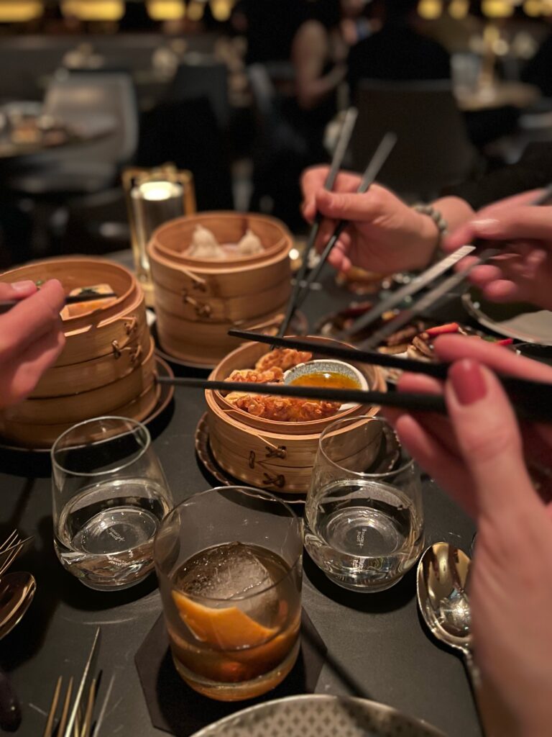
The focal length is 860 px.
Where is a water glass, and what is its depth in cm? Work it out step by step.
Position in the image: (231, 589)
Opposite edges: (228, 486), (236, 700)
Span in pixels = √((236 − 228)² + (700 − 486)²) = 214 px
Physical span ≈ 11.3 cm
Distance from the camera = focal length × physical span ÷ span in pixels = 860 × 11.3 ÷ 214 = 45.4 cm
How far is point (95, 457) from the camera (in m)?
0.53
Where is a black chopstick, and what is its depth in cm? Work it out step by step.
Position in the image: (318, 394)
Opposite edges: (157, 380), (445, 404)
Span in pixels = √((445 − 157)² + (404 − 380)²) = 289 px
Physical span ≈ 14.5 cm
Distance from the camera = focal length × physical span ÷ span in pixels = 860 × 14.5 ÷ 289 = 43.1 cm
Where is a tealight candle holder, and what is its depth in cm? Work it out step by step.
Position in the image: (154, 209)
Opposite edges: (146, 302), (167, 163)
Span in pixels = √((167 − 146)² + (302 − 163)²) = 141 px
Physical span ≈ 13.5 cm
Distance from the camera = focal length × physical span ÷ span in pixels = 860 × 13.5 ÷ 141 = 82.3 cm
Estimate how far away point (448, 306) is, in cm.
73.6
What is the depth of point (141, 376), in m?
0.62
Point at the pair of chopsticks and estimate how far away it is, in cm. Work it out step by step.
Position in the image: (341, 224)
Opposite edges: (279, 335), (357, 112)
Span in pixels = √((357 − 279)² + (335 − 112)²) = 236 px
Physical span ≈ 20.1 cm
Distance from the camera = focal length × physical span ÷ span in pixels = 860 × 20.1 ÷ 236 = 73.2 cm
